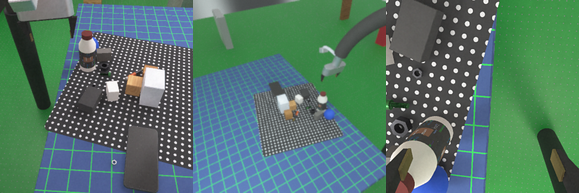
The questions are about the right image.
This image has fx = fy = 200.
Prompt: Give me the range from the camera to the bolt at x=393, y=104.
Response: 28.3 centimeters.

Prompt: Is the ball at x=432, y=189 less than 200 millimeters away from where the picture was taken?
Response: no

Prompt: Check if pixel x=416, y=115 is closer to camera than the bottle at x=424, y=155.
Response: no

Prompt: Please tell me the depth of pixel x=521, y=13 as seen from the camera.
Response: Close to 81.3 centimeters.

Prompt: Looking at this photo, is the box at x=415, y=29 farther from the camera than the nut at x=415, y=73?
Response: no

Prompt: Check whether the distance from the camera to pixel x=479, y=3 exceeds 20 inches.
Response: no

